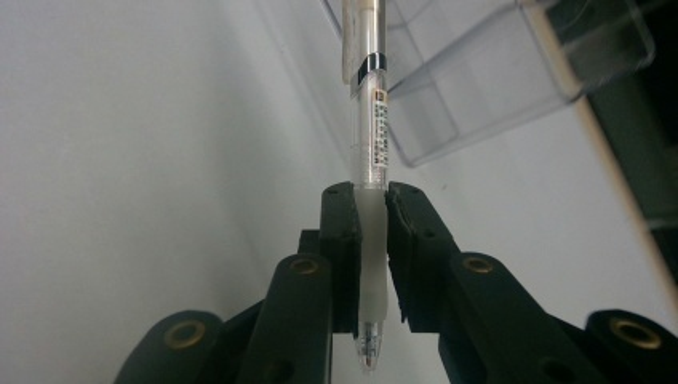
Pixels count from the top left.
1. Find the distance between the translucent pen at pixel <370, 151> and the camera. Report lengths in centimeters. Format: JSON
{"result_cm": 9.3}
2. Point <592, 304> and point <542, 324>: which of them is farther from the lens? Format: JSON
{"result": "point <592, 304>"}
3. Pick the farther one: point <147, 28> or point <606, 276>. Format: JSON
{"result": "point <606, 276>"}
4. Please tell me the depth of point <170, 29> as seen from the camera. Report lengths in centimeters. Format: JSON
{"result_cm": 14.4}
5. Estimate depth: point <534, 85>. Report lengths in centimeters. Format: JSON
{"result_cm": 12.7}
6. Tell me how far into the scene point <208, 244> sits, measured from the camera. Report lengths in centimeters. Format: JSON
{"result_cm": 13.3}
